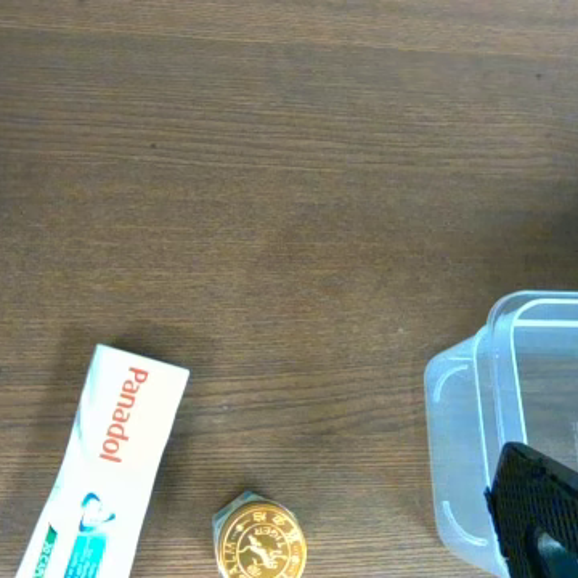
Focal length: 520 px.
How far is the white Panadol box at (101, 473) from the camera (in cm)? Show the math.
Real size ≈ 4.4 cm
Edge pixels: (63, 462), (151, 488)
Size in pixels = sqrt((151 - 63)^2 + (488 - 462)^2) = 92 px
Distance = focal length * real size / size in pixels = 520 * 4.4 / 92 = 24.9 cm
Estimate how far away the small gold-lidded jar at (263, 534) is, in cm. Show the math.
Real size ≈ 3.9 cm
Edge pixels: (214, 534), (302, 534)
Size in pixels = 302 - 214 = 88 px
Distance = focal length * real size / size in pixels = 520 * 3.9 / 88 = 23.0 cm
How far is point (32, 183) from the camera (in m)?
0.326
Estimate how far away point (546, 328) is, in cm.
25.5
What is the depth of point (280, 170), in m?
0.347
